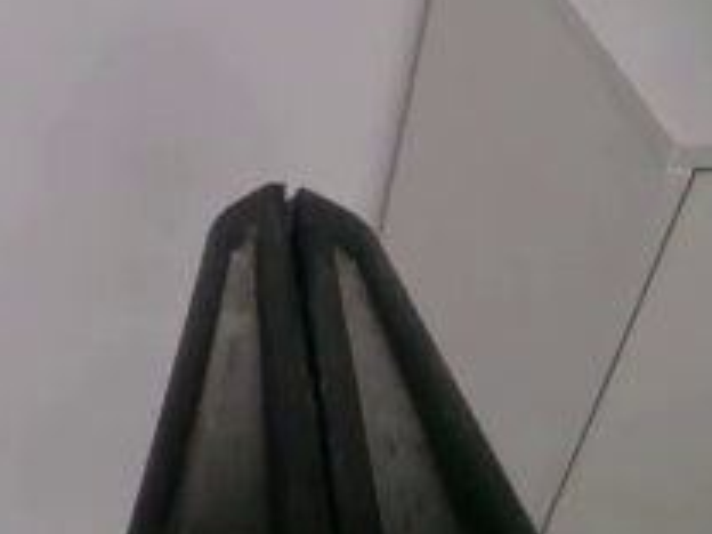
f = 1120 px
How far does the camera sit from the spot at pixel (621, 463) (cm)? A rough figure will do. Number only.

41

What distance is the spot at pixel (604, 59) from the camera at (cm)? A rough figure will do. Number only.

38

The spot at pixel (5, 422) or the spot at pixel (391, 35), which one's closer?

spot at pixel (391, 35)

Which is closer: the spot at pixel (15, 189), the spot at pixel (587, 429)?

spot at pixel (587, 429)

Let me know the depth of the spot at pixel (63, 183). Report lengths in cm. A rough figure will do. Number only.

60

I'm wondering how far the spot at pixel (604, 59) is from the spot at pixel (63, 183). Report lengths in cm. A rough figure will do. Number only.

32

